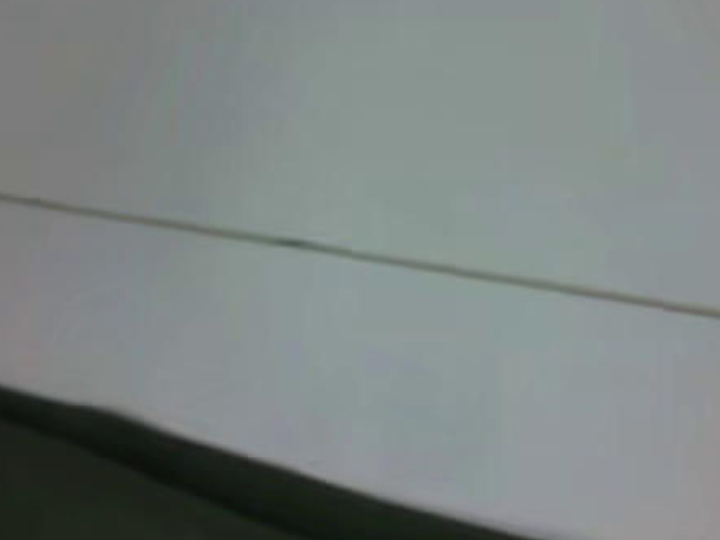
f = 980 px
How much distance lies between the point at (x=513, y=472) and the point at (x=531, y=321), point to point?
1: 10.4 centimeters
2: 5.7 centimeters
2
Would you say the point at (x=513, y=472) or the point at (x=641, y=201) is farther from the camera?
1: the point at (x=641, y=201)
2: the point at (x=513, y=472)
1
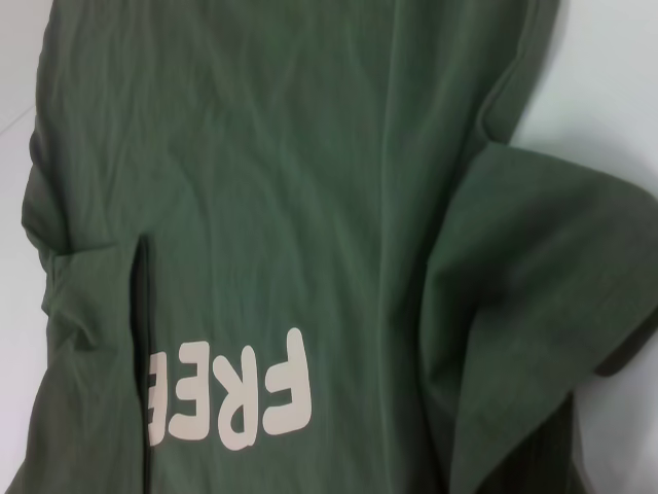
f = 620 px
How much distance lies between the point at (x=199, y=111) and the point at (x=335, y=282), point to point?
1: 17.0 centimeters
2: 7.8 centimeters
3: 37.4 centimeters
1
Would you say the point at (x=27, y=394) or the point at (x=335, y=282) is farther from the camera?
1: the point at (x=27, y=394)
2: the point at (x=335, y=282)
1
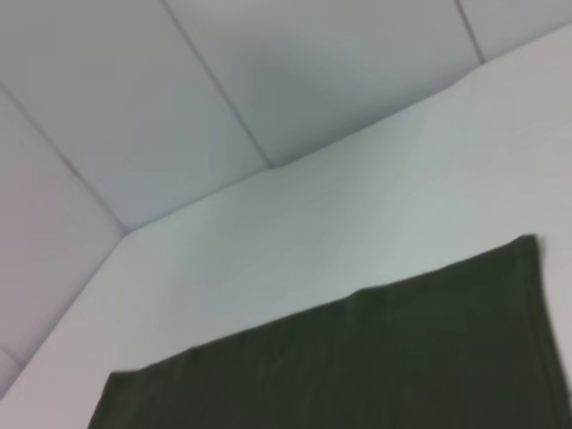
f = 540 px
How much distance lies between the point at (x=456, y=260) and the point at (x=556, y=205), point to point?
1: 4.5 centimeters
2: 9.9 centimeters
2
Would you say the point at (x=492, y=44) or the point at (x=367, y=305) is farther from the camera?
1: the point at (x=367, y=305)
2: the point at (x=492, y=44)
2
